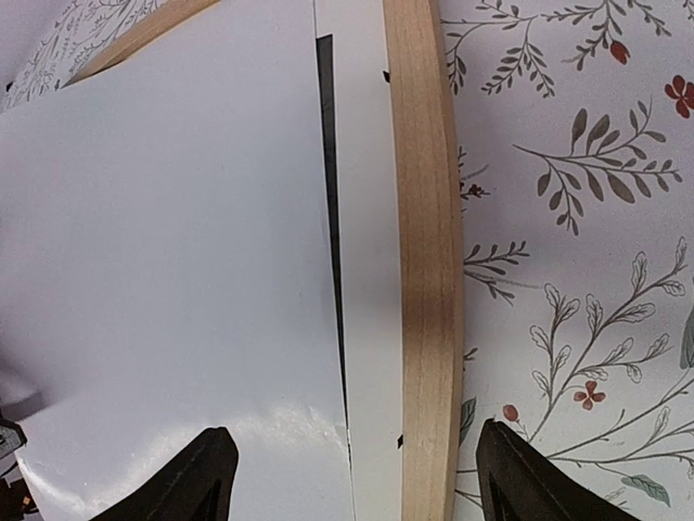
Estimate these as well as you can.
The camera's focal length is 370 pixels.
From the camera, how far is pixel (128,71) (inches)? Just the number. 8.3
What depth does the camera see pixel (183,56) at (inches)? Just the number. 7.5
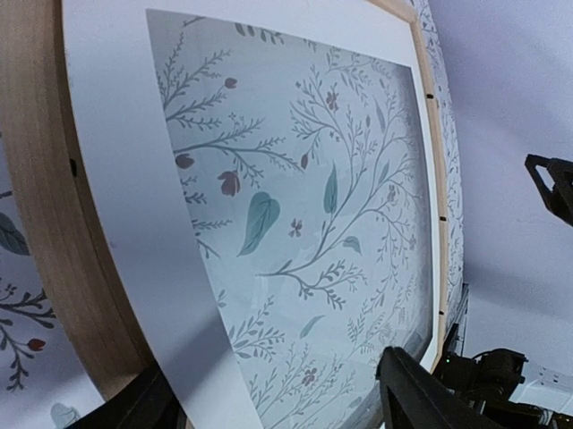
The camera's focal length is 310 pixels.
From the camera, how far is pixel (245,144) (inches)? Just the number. 5.5
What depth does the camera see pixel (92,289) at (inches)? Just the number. 2.8
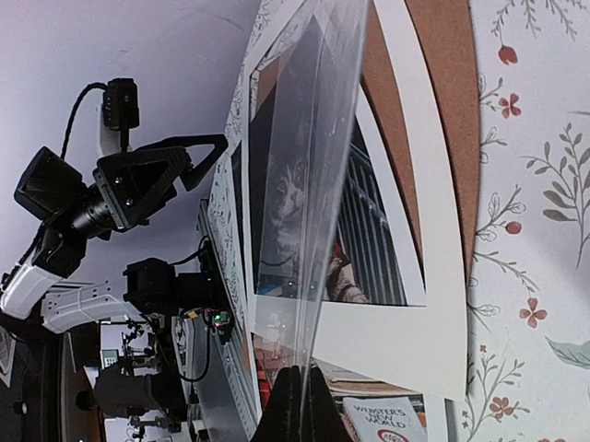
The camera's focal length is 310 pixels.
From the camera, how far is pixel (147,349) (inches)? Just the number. 124.5
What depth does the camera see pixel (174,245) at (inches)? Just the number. 28.1
